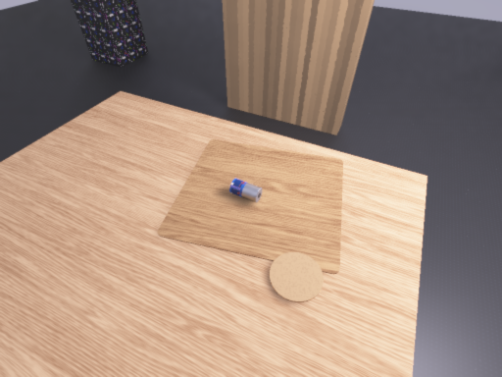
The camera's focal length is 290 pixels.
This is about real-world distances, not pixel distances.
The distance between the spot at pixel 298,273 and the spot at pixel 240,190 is 20.1 cm.
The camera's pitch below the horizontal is 45°.
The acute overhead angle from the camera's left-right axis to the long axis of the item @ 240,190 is 27°.
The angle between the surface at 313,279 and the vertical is 90°.
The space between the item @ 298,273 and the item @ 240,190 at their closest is 12.7 cm.
